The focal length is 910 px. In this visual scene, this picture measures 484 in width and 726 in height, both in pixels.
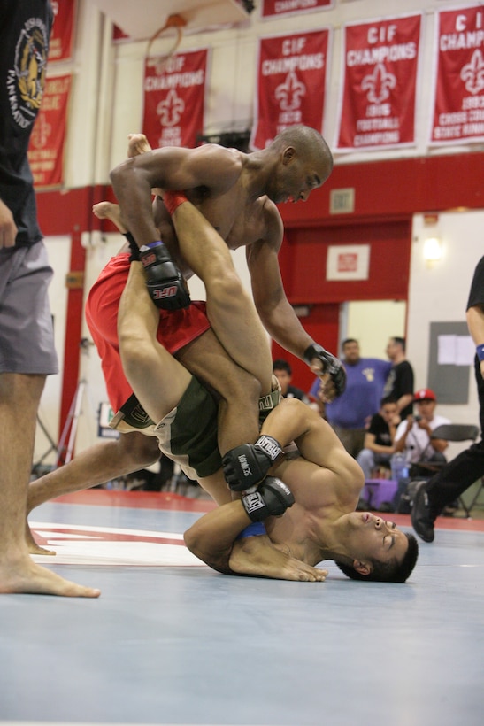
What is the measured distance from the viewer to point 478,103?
384 inches

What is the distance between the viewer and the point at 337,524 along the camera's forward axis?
8.83 ft

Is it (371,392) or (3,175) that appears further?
(371,392)

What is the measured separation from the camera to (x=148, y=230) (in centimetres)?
270

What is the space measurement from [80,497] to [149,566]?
4545 mm

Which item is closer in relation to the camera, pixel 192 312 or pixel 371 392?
pixel 192 312

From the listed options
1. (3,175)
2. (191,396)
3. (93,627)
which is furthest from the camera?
(191,396)

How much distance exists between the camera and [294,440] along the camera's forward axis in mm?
2830

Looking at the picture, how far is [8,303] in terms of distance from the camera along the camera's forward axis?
196 centimetres

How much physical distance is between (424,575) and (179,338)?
1.16 metres

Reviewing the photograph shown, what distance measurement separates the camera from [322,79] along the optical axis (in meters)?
10.8

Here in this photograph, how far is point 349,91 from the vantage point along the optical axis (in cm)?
1056

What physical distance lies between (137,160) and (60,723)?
6.55ft

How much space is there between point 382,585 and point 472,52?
330 inches

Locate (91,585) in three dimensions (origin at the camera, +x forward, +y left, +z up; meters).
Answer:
(2.18, 0.36, -0.53)

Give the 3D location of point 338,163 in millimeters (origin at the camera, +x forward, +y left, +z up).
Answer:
(10828, -1146, 2370)

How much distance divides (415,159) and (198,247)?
8.05 meters

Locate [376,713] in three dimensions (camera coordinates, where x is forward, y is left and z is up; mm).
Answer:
(1213, -179, -466)

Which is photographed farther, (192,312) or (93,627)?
(192,312)

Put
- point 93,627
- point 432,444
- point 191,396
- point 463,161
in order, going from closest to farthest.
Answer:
point 93,627 < point 191,396 < point 432,444 < point 463,161

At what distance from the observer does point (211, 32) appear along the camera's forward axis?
464 inches

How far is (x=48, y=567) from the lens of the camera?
2.49 m

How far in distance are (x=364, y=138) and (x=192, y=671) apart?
386 inches
